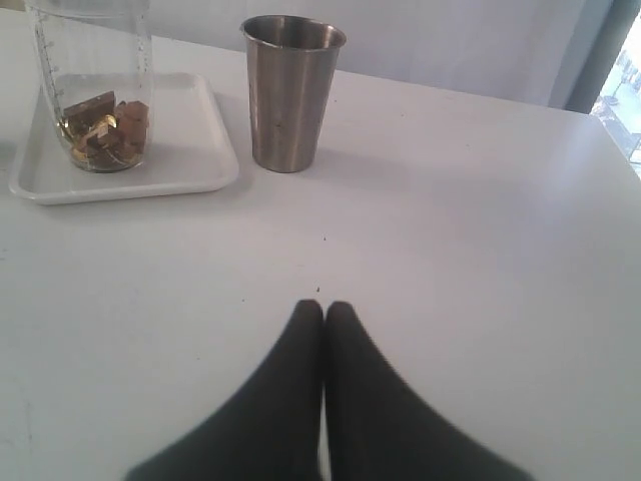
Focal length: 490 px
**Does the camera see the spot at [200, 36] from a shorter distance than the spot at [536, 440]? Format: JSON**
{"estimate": false}

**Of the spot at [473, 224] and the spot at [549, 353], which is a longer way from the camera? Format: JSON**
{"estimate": "spot at [473, 224]"}

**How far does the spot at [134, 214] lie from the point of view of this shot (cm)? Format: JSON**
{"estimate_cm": 39.6}

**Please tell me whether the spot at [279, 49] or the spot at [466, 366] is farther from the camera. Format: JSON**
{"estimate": "spot at [279, 49]"}

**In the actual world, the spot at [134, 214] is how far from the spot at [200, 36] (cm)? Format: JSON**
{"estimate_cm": 41.9}

